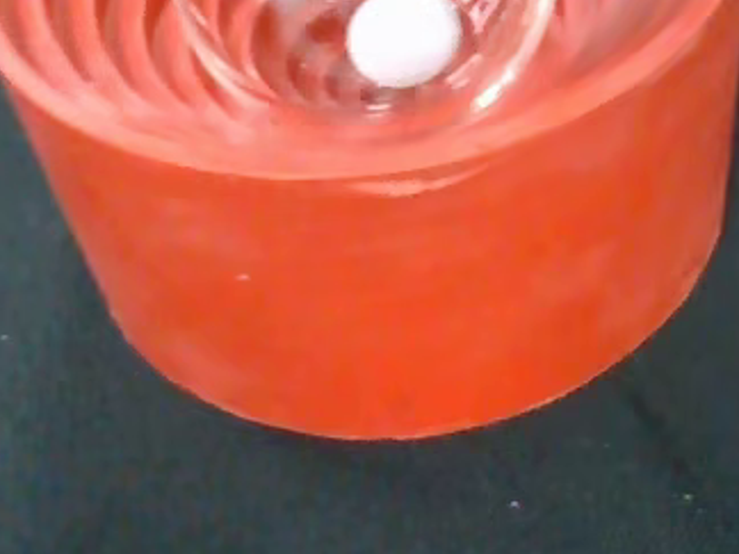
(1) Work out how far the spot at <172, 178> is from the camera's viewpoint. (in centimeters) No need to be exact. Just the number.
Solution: 15
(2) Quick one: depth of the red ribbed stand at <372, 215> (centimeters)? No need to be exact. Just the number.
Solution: 14
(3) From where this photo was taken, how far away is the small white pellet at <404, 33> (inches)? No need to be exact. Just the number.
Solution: 6
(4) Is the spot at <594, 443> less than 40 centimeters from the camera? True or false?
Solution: true
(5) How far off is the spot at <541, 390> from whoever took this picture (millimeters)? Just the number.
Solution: 175
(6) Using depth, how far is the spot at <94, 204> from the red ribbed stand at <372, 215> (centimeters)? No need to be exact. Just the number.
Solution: 4
